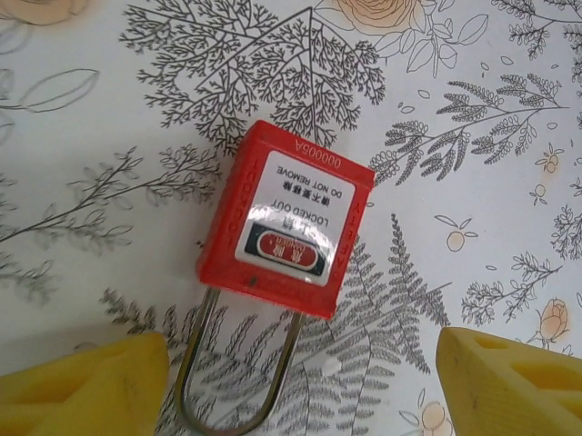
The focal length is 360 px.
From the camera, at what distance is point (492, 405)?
0.068 metres

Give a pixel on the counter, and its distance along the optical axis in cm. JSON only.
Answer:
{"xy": [509, 136], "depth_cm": 14.9}

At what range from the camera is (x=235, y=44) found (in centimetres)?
11.1

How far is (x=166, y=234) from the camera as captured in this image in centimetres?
10.3

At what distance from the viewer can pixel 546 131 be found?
0.157 metres

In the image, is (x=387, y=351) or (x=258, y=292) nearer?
(x=258, y=292)

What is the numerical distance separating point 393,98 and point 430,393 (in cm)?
11.1

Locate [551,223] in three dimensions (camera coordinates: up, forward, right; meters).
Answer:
(-0.002, 0.156, 0.115)

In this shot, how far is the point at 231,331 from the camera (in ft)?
0.356

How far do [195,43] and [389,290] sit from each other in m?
0.104

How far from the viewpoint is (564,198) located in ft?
0.523

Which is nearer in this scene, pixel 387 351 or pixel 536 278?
pixel 387 351

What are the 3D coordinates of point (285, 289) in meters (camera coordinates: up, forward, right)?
(-0.019, 0.096, -0.002)

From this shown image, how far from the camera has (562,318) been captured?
0.157m

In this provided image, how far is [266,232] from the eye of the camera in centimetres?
9.4

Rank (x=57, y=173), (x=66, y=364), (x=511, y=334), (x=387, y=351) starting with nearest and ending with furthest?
(x=66, y=364)
(x=57, y=173)
(x=387, y=351)
(x=511, y=334)

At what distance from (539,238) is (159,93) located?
0.531ft

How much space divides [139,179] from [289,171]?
0.043 meters
